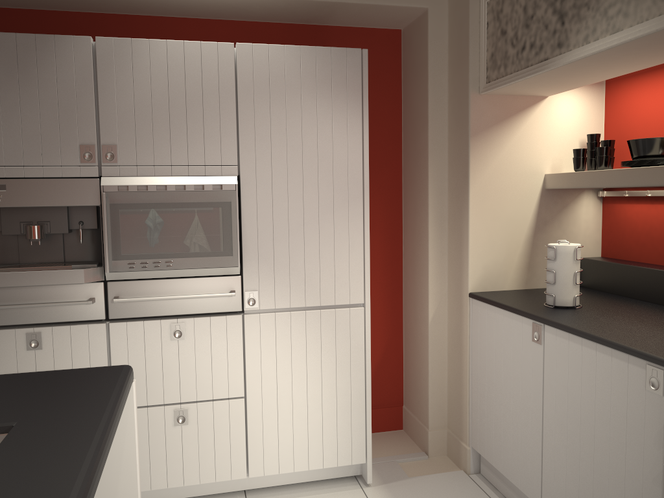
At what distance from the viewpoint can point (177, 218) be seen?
8.81ft

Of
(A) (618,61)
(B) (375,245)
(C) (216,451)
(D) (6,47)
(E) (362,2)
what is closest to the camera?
(A) (618,61)

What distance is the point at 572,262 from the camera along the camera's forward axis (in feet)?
8.59

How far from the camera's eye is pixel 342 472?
10.2 feet

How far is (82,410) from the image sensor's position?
4.61ft

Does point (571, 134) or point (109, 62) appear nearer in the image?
point (109, 62)

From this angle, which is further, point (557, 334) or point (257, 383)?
point (257, 383)

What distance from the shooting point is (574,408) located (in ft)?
7.48

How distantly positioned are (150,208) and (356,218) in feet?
3.26

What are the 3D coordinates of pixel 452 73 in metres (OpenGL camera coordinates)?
(0.68, 0.96, -3.22)

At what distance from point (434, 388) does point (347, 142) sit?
1559mm

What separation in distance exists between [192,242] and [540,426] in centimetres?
177

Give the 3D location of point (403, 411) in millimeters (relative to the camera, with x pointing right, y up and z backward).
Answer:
(473, -1105, -3832)

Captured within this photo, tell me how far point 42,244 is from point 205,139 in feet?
3.09

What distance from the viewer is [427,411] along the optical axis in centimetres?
345

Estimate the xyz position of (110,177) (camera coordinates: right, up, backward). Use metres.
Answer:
(-1.01, 0.31, -2.62)

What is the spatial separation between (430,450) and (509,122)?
1.95m

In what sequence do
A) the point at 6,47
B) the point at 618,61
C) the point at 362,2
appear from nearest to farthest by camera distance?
1. the point at 618,61
2. the point at 6,47
3. the point at 362,2

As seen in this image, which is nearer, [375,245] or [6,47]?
[6,47]

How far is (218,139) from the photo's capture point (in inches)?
107

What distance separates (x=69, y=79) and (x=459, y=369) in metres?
2.48

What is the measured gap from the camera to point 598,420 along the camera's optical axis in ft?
7.05

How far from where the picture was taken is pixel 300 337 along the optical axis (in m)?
2.89
